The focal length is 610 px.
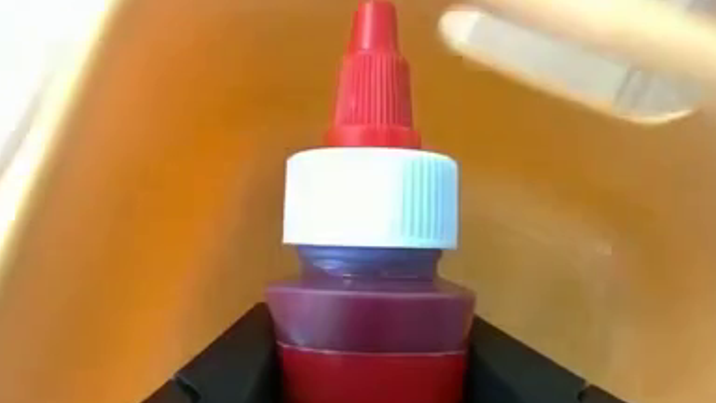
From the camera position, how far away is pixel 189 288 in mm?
150

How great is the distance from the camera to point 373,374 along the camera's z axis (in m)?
0.080

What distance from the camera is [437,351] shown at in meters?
0.083

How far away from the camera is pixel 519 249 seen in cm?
16.6

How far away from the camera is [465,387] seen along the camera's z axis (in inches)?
3.51

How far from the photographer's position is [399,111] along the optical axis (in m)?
0.092

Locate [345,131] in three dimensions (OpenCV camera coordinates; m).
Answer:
(-0.002, -0.010, 0.090)

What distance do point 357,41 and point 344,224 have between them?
0.030 m

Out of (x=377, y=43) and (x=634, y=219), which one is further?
(x=634, y=219)

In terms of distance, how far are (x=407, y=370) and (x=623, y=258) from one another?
10.7 centimetres

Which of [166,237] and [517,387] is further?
[166,237]

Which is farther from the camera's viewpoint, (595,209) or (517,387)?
(595,209)

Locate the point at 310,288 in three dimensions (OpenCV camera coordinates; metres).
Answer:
(-0.007, 0.012, 0.084)

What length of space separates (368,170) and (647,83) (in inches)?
5.11

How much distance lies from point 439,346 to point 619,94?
12.6cm

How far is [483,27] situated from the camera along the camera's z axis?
178mm

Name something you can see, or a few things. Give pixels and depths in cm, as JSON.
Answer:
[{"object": "red food coloring bottle", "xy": [370, 396], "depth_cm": 8.0}]

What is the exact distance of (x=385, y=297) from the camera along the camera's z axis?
0.081m
